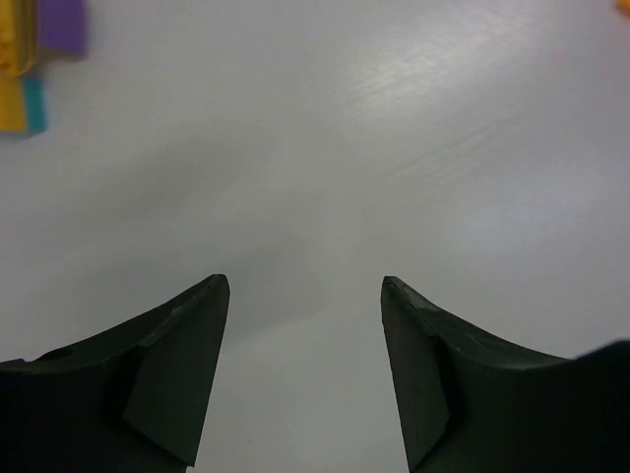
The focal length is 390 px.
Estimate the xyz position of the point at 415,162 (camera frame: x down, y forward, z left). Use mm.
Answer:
(-55, 267, -68)

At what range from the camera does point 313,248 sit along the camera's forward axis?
283 mm

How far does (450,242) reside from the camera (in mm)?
284

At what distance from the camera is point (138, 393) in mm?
79

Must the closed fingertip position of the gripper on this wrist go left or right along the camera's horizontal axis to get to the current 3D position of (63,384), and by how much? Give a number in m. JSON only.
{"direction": "left", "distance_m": 0.031}

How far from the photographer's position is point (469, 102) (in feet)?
0.84

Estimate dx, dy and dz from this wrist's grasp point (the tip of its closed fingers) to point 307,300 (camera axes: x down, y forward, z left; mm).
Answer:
(28, 145, 2)

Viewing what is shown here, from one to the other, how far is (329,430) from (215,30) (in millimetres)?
317

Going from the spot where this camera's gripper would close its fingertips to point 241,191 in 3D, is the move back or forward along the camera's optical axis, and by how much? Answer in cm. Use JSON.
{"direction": "forward", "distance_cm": 12.0}

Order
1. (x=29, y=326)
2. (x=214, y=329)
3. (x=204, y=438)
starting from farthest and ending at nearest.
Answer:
1. (x=204, y=438)
2. (x=29, y=326)
3. (x=214, y=329)

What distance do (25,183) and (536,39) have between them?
35.7cm

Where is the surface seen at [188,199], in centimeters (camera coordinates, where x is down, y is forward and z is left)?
(-3.0, 27.0, 9.1)

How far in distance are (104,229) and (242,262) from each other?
101mm

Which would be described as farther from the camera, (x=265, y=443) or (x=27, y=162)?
(x=265, y=443)

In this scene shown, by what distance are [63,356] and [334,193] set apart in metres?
0.21

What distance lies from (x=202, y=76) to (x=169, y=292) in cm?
15.5

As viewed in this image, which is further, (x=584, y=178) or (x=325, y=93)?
(x=584, y=178)

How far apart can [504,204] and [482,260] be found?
0.04 m

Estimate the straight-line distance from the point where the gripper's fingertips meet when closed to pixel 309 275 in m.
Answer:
0.14

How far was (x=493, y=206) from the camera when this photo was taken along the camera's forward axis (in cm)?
27.7

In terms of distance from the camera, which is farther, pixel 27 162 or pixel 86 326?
pixel 86 326

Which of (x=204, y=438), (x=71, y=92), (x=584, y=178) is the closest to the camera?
(x=71, y=92)

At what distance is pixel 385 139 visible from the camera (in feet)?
0.86

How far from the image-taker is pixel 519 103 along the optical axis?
0.845 feet

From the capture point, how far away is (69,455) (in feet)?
0.20

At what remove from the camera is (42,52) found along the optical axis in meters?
0.24

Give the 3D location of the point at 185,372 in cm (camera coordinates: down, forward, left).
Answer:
(3.6, 10.6, 3.7)
